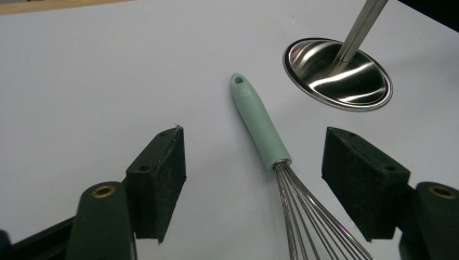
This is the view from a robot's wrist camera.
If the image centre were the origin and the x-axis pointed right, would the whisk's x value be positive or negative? positive
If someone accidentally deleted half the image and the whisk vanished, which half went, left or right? right
